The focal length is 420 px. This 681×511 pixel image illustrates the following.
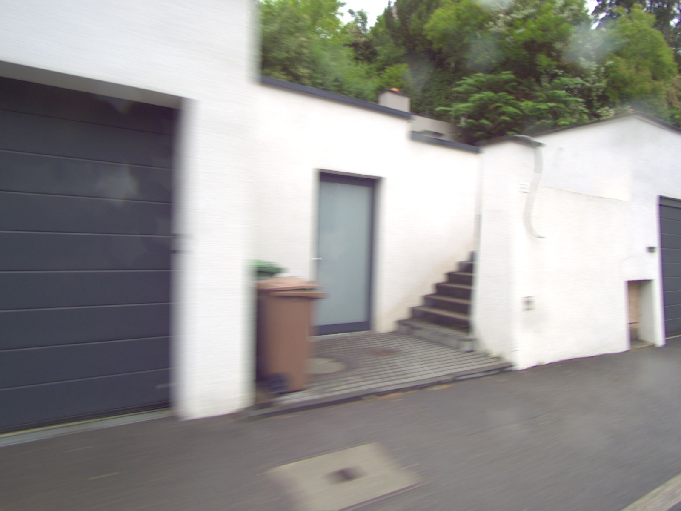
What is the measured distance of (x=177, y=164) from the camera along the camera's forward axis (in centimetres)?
303

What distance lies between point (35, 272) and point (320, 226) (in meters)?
3.57

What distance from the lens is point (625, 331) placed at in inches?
275

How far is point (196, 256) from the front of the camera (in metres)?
3.03

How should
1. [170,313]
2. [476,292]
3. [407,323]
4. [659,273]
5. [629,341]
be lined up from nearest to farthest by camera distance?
[170,313], [476,292], [407,323], [629,341], [659,273]

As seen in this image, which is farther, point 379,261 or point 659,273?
point 659,273

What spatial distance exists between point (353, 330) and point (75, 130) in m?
4.40

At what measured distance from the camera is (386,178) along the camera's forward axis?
6245 mm

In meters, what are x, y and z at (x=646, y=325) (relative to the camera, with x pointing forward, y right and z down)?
(6.95, 5.00, 1.09)

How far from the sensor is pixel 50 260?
2.79m

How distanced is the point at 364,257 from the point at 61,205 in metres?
4.19

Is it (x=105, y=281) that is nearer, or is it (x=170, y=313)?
(x=105, y=281)

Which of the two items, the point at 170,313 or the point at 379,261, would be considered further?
the point at 379,261

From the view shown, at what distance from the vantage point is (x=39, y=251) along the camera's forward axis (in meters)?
2.77

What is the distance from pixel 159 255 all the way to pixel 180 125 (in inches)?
36.7

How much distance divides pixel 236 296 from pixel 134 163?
3.95 ft

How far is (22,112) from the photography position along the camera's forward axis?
8.78ft

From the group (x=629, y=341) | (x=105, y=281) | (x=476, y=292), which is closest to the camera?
(x=105, y=281)

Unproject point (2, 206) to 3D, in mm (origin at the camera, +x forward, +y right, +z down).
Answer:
(2672, -2193, -303)

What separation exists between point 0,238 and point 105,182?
2.36 ft

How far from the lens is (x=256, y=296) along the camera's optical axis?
145 inches

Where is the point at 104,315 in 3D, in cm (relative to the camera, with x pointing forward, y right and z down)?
(299, -171, 41)

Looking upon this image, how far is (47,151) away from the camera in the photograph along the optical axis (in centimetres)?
280
